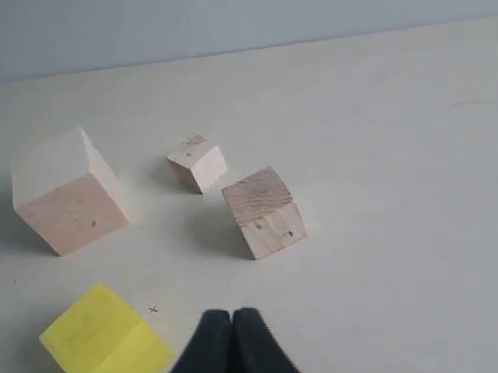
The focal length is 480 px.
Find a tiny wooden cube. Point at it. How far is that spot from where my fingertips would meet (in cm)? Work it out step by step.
Where the fingertips would meet: pixel (231, 347), depth: about 12.0 cm
Tiny wooden cube: pixel (264, 210), depth: about 38.3 cm
Forward = object depth - fingertip depth = 38.3 - 12.0 = 26.3 cm
Right of the fingertips: about 3.0 cm
Down from the fingertips: about -3.4 cm
Straight-line distance = sqrt(forward^2 + right^2 + down^2) = sqrt(26.3^2 + 3.0^2 + (-3.4)^2) = 26.7 cm
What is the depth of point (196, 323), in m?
0.399
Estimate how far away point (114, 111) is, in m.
0.650
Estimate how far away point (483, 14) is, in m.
0.531
